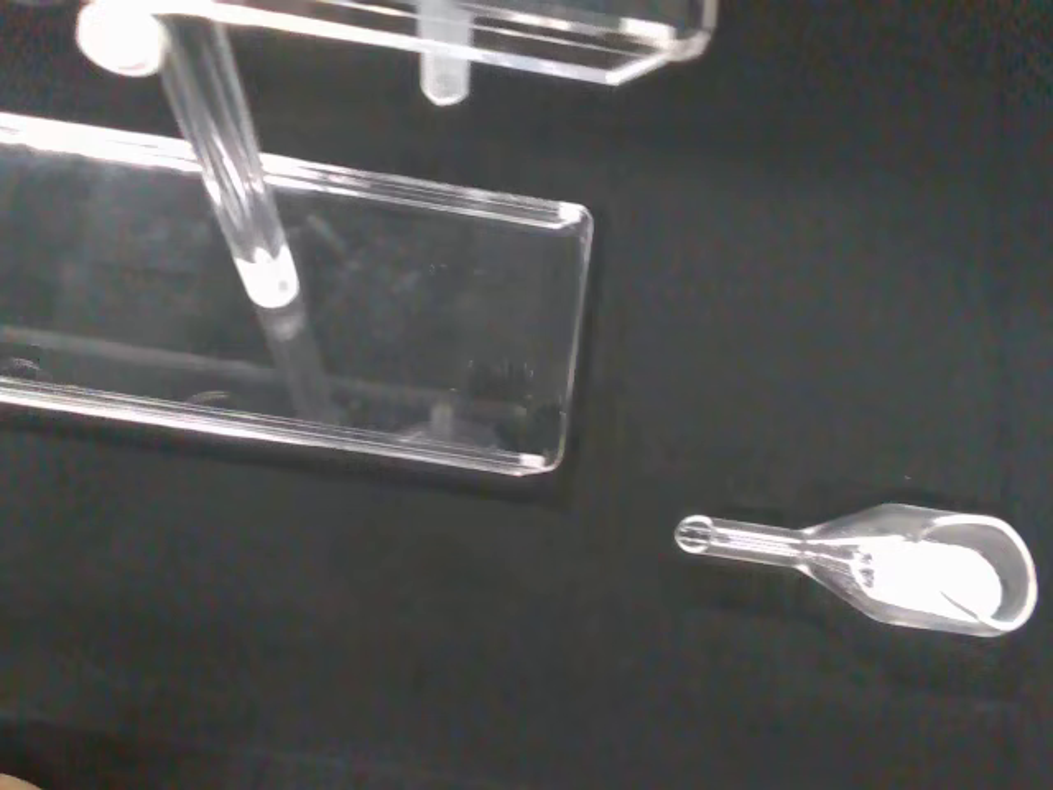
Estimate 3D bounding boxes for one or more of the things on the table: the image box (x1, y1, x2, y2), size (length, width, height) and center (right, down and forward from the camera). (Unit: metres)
- clear plastic scoop: [675, 504, 1037, 637]; [0.105, 0.033, 0.018]; [0.100, 0.050, 0.305] m

